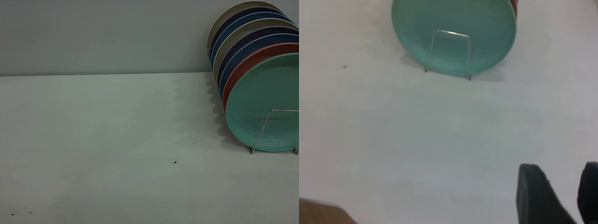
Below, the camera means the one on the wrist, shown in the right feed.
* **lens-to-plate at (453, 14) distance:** 49.8 centimetres
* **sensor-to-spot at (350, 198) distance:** 41.2 centimetres
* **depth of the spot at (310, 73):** 52.6 centimetres
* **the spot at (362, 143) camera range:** 45.8 centimetres
